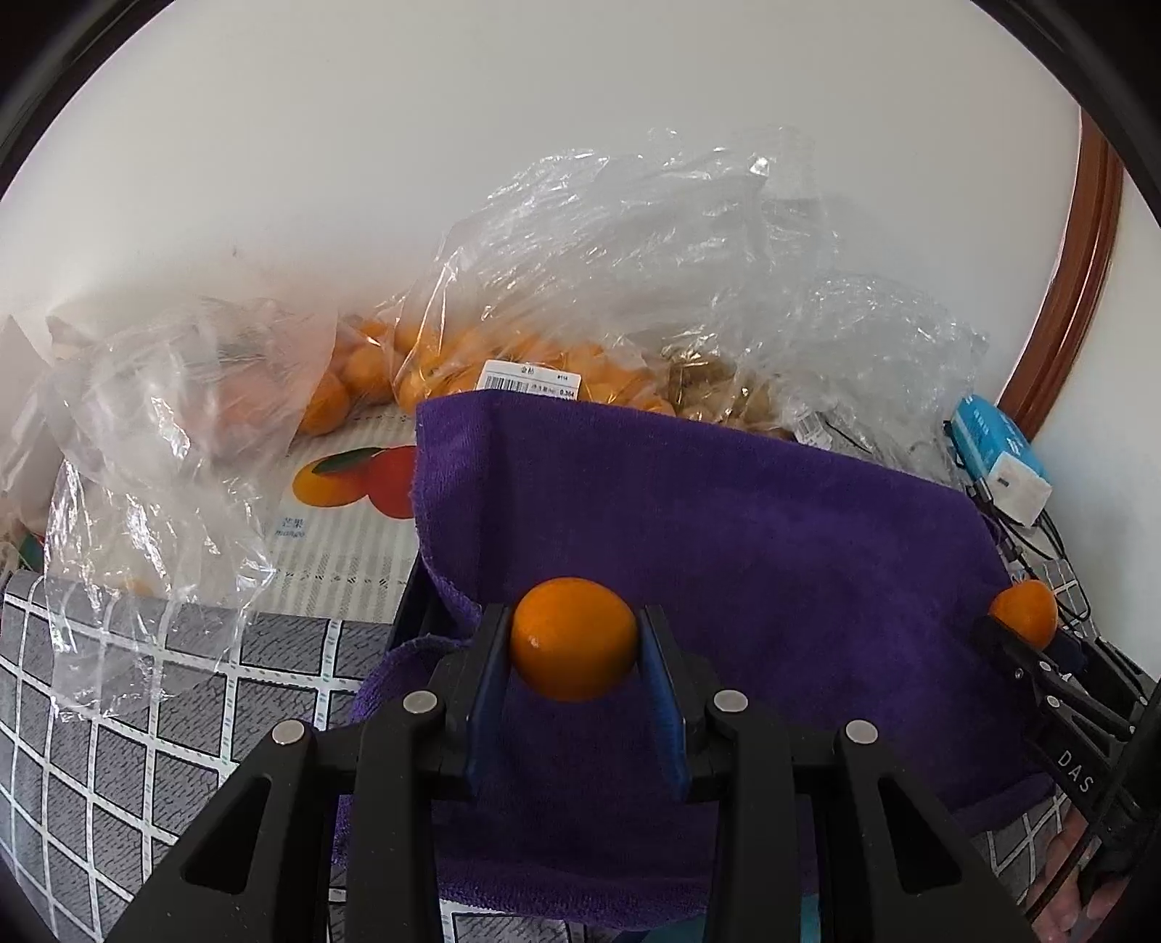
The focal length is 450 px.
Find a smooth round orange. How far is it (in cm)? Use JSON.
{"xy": [574, 639], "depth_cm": 10.2}
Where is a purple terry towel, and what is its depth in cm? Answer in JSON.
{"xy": [726, 523], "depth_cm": 21.9}
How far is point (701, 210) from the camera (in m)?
0.229
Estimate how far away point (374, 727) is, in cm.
6.7
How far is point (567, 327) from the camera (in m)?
0.253
